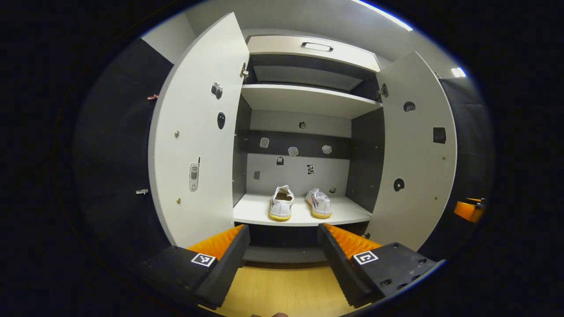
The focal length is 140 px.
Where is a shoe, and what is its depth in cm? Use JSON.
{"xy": [283, 211], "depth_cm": 38.7}
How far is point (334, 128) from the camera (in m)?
0.66
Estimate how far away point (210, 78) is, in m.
0.19
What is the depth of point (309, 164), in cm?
66.1
